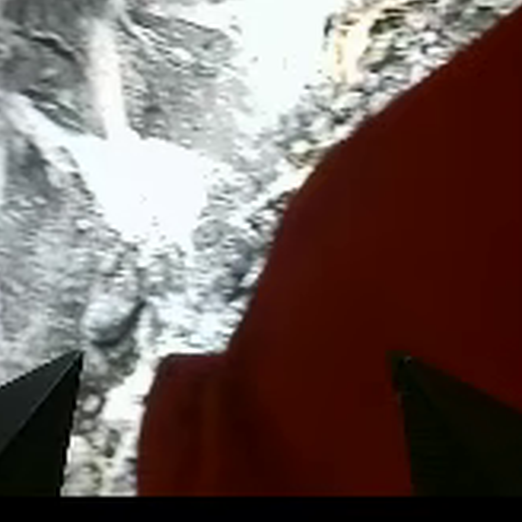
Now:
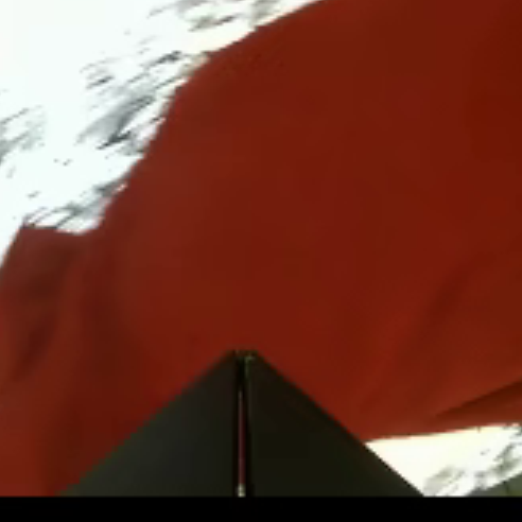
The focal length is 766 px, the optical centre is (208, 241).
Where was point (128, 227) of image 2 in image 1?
[256, 341]
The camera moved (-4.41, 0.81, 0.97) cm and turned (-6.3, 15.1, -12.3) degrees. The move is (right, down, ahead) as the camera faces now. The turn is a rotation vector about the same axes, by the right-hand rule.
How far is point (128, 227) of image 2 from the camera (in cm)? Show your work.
Same point in image 1: (256, 341)
Lens distortion: small
With the camera's turn undone = (256, 341) rotated by (6.3, -15.1, 12.3) degrees = (40, 244)
Parallax in x = 40 − 128 = -88 px
Pixels from centre = 40 − 208 = -168 px
Depth = (focal length × move right − pixels from centre × move ahead) / parallax = (766 × (-4.41) − (-168) × 0.97) / (-88) = (-3378.06 − (-162.96)) / (-88) = -3215.1 / (-88) = 36.5 cm
